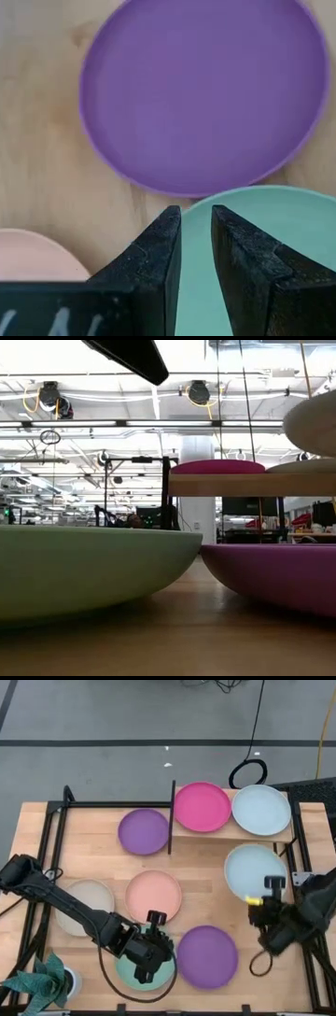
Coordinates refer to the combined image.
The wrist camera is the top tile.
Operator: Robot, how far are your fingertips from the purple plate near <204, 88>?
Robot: 16.9 cm.
